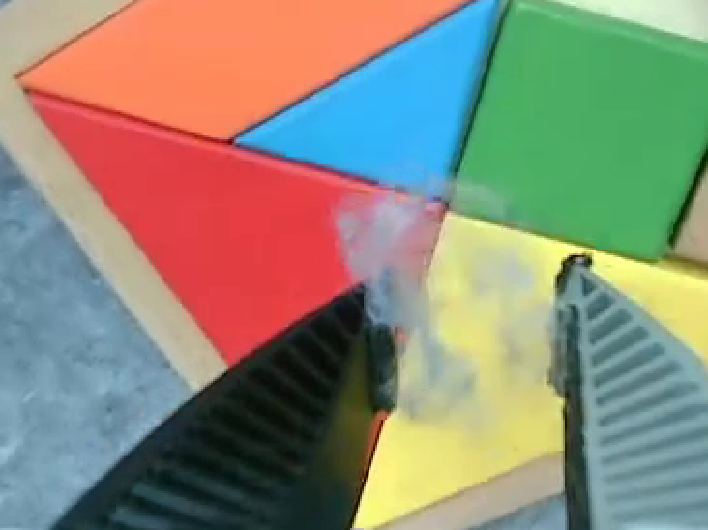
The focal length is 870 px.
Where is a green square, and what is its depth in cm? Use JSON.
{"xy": [600, 109], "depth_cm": 13.0}
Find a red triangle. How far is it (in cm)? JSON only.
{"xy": [235, 225], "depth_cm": 14.1}
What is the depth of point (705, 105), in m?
0.129
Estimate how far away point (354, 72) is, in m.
0.131
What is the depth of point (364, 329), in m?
0.122
